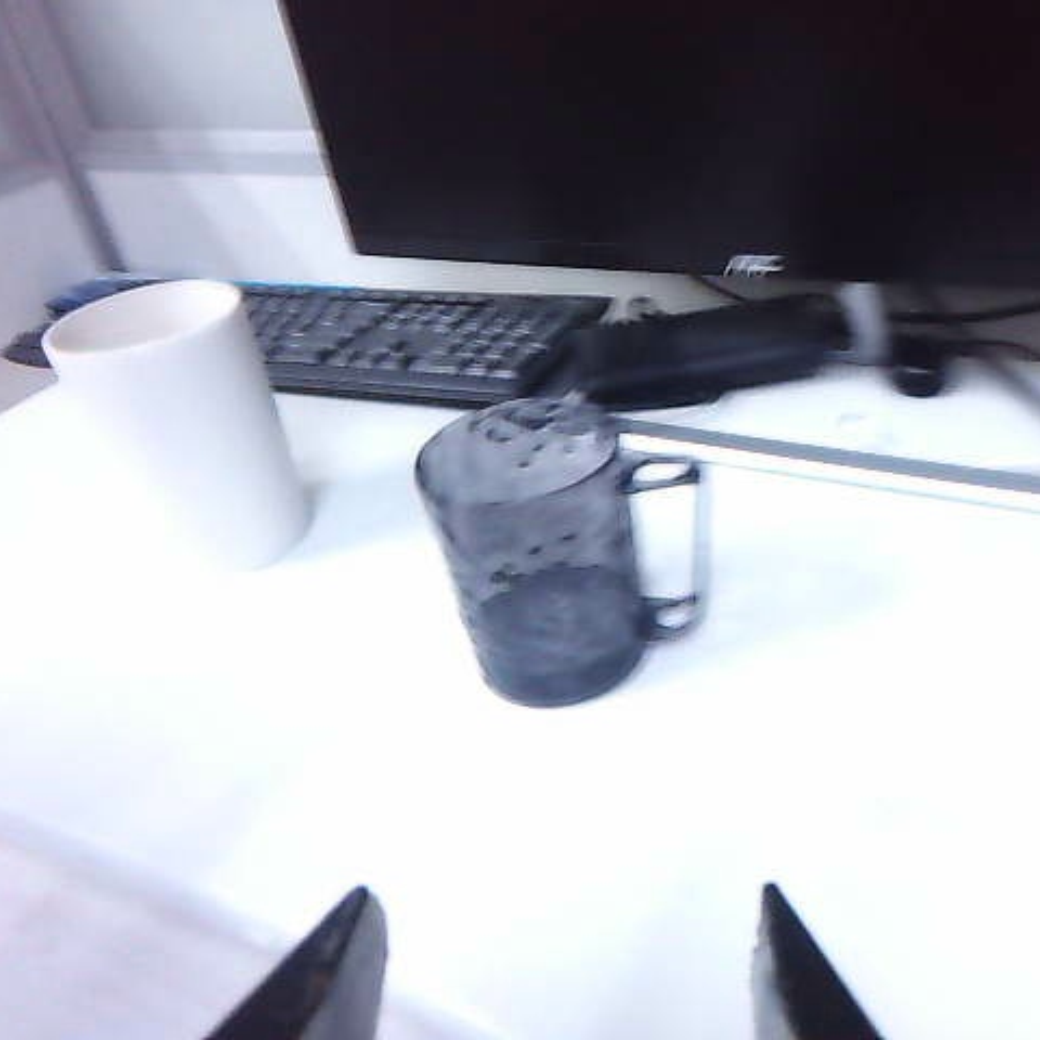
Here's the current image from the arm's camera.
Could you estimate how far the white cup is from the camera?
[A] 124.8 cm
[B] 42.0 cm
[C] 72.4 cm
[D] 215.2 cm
[B] 42.0 cm
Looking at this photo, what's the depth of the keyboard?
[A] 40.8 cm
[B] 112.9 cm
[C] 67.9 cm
[C] 67.9 cm
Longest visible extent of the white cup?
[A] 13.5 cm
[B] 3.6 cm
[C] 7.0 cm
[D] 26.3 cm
[A] 13.5 cm
